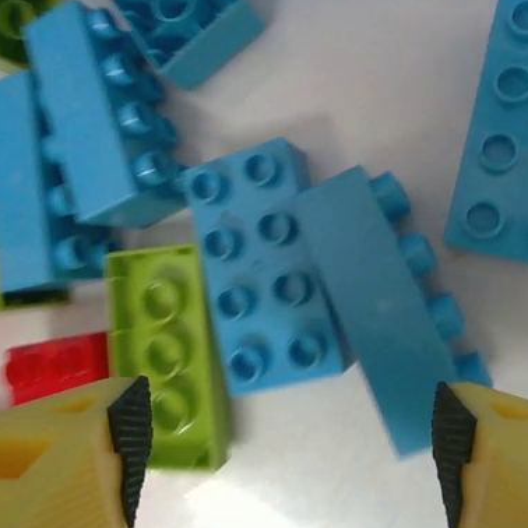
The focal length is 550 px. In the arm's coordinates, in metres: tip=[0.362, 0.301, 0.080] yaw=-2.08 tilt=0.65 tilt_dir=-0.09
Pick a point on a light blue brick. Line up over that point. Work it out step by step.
Light blue brick: pixel (379, 301)
Spot straight below the gripper: (345, 366)
Error right in the picture: about 0.011 m
Error up in the picture: about 0.017 m
Picture right, in the arm's axes = (cos(yaw), sin(yaw)) = (cos(-2.08), sin(-2.08)) = (-0.487, -0.873)
Picture up, in the arm's axes = (-sin(yaw), cos(yaw)) = (0.873, -0.487)
Move = error right * picture right + error up * picture up = 0.011 * (-0.487, -0.873) + 0.017 * (0.873, -0.487) = (0.009, -0.018) m
Target = tip + move = (0.362, 0.301) + (0.009, -0.018) = (0.371, 0.283) m
Length of the move = sqrt(0.009^2 + (-0.018)^2) = 0.02012 m
Lined up before the move (within 0.02 m)? 0.02012 >= 0.02, so no
